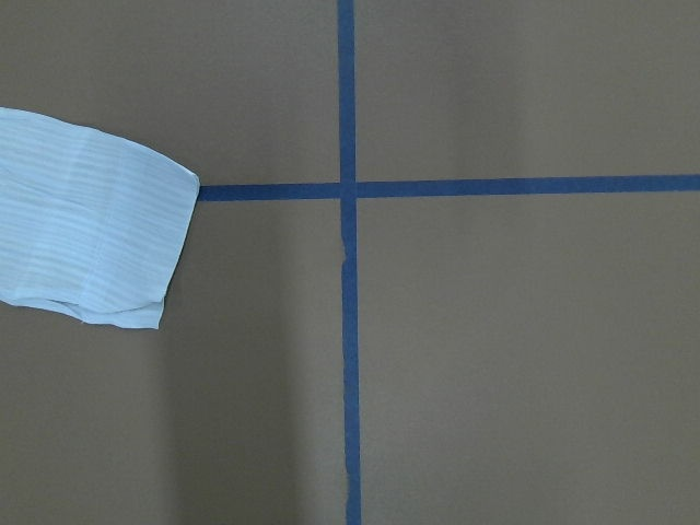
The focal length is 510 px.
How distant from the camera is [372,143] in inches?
12.43

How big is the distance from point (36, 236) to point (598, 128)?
1.185 feet

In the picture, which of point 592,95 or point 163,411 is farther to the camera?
point 163,411

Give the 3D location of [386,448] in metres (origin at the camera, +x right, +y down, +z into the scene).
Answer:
(0.023, 0.124, 0.334)

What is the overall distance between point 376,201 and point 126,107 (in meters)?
0.168

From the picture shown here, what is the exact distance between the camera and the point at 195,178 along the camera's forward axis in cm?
31.4

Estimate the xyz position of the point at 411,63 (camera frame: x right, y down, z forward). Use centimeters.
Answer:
(3.7, -12.1, 31.1)

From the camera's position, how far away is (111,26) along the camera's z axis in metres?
0.314

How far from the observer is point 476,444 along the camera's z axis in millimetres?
332

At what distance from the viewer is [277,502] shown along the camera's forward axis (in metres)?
0.338

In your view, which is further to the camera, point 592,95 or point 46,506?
point 46,506

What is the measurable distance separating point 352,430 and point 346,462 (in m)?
0.022

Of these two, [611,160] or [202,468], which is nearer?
[611,160]

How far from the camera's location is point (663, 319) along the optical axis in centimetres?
32.2

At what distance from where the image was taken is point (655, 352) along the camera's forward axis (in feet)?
1.062

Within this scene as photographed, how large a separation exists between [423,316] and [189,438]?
0.174 m

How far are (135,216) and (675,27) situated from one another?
354 millimetres

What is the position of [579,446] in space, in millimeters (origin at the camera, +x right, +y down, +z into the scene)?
(149, 122, 331)

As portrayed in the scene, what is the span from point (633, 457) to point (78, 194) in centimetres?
39.8

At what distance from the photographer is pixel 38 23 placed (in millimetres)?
314

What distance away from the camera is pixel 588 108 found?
31.1 centimetres
